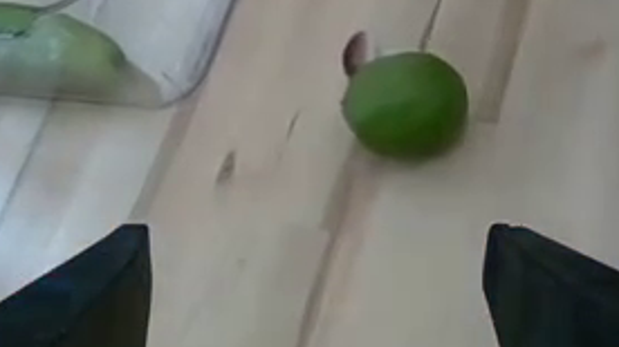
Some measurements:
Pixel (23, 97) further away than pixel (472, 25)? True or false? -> True
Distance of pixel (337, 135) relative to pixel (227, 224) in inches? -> 2.7 inches
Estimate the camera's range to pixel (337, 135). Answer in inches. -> 14.0 inches
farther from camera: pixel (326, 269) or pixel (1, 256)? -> Pixel (1, 256)
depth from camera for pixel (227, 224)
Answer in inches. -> 14.1 inches
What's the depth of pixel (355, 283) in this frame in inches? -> 12.6 inches
